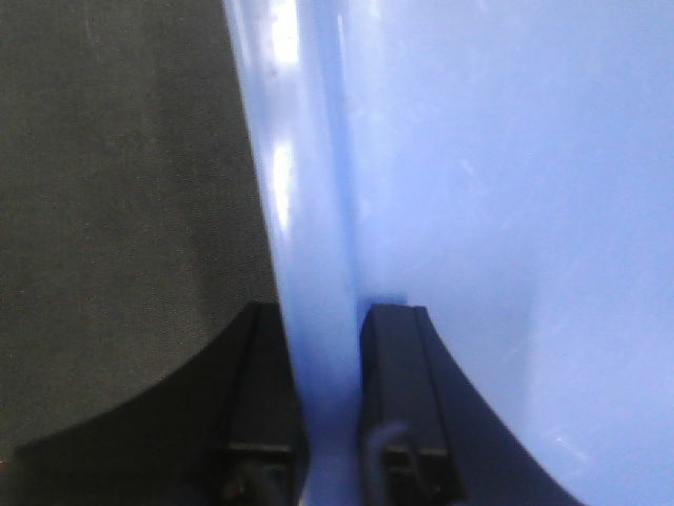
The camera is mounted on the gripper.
distance from the spot at (229, 169) to the spot at (552, 76) (metres):
0.225
range offset the spot at (542, 421) behind the spot at (203, 480) (metres):
0.088
the spot at (552, 76) observed depth (metres):
0.122
the spot at (27, 231) depth estimate (metres):
0.297
the spot at (401, 471) observed depth (metres):
0.071
straight-line distance the spot at (642, 266) to the spot at (542, 421) (metres):
0.052
